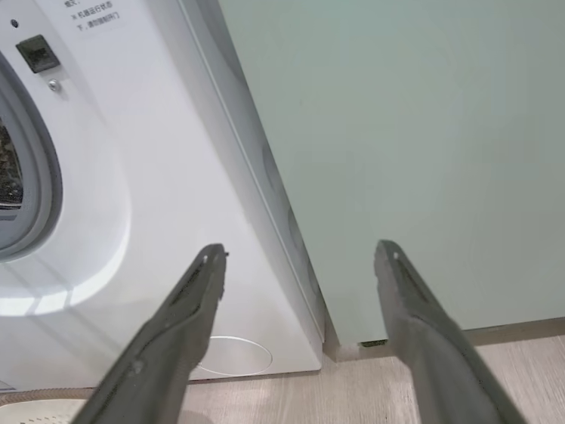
Please tell me the depth of the pale green cabinet located at (493, 110) as seen from the camera. Answer: 247 millimeters, roughly.
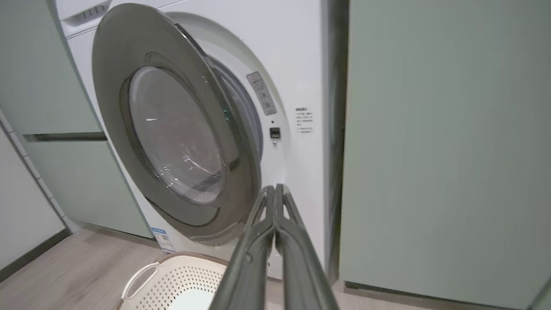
Please tell me the depth of the washer located at (300, 63) as seen from the camera. Answer: 354 millimeters, roughly.
